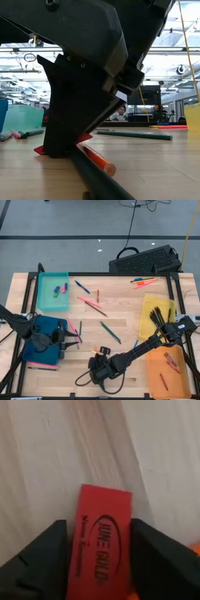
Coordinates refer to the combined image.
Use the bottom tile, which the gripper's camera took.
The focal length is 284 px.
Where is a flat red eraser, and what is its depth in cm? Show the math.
Pixel: (100, 553)
Endpoints: (71, 558), (129, 566)
Span in the image = sqrt((129 - 71)**2 + (566 - 558)**2) = 59 px
Actual span ~ 1.8 cm
Distance from the camera = focal length * actual span / span in the image = 284 * 1.8 / 59 = 8.7 cm
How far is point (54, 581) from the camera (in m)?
0.072
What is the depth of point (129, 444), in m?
0.094
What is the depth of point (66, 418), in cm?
9.4
